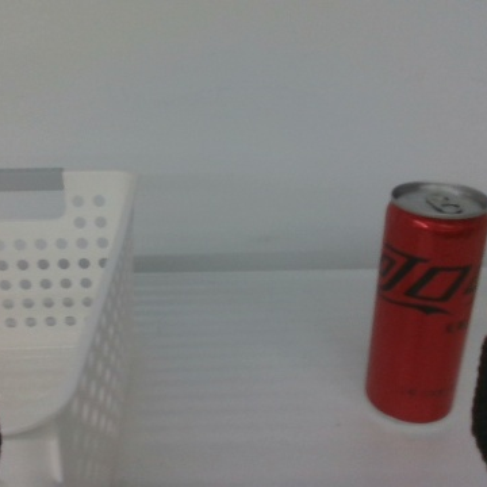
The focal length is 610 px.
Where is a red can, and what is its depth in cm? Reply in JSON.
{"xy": [436, 223], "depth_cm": 32.9}
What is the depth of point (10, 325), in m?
0.462
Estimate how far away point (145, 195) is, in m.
0.618
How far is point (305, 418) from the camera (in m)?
0.409
